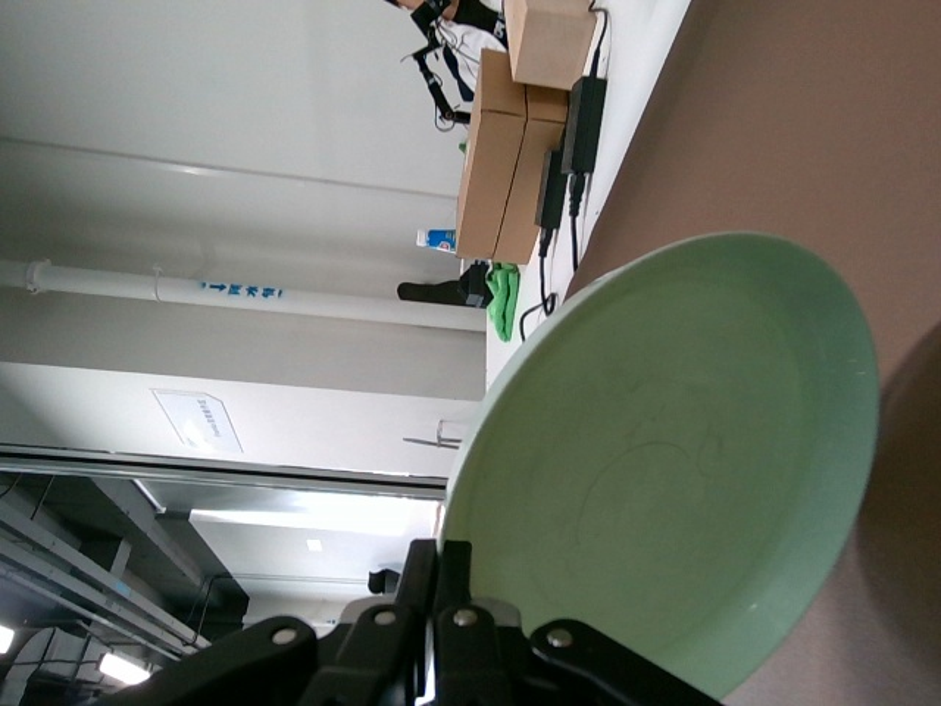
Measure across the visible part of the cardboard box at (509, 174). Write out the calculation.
Real size ~ 27.2 cm
Edges: (495, 259), (524, 85)
Size in pixels = sqrt((524 - 495)**2 + (259 - 85)**2) = 176 px
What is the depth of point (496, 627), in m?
0.12
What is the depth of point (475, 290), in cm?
125.4
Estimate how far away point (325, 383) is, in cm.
251.7
